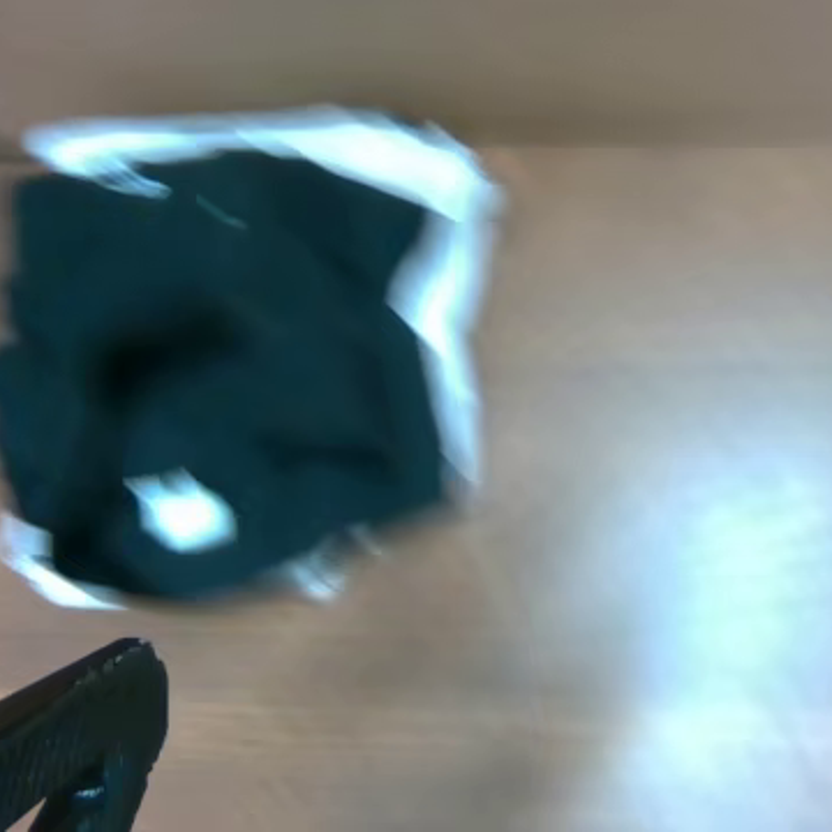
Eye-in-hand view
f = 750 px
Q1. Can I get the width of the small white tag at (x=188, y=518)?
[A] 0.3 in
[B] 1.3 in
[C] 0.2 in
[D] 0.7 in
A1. B

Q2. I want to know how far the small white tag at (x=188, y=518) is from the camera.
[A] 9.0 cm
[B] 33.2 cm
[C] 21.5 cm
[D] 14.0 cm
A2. B

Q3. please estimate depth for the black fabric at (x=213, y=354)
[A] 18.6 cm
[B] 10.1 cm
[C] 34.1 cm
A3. C

